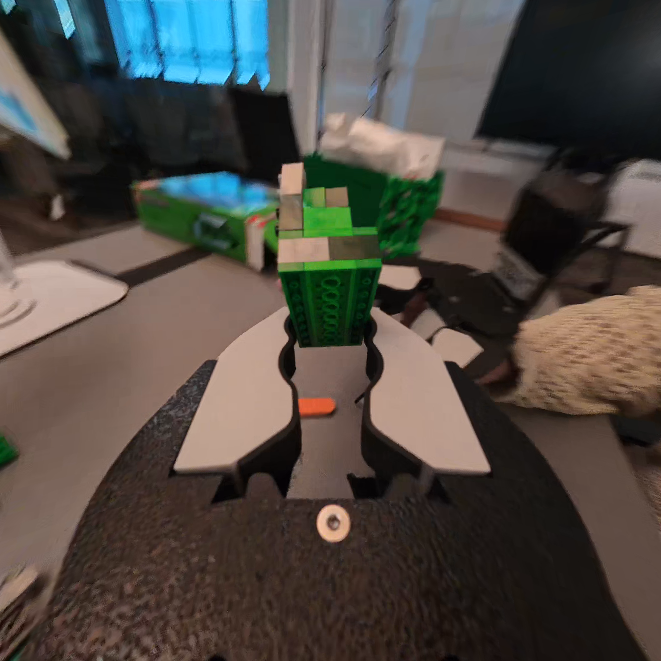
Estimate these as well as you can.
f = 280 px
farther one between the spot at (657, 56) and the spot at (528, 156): spot at (528, 156)
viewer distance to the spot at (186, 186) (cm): 52
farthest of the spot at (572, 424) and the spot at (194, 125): spot at (194, 125)
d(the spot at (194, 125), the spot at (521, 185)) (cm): 381
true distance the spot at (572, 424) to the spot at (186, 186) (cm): 67
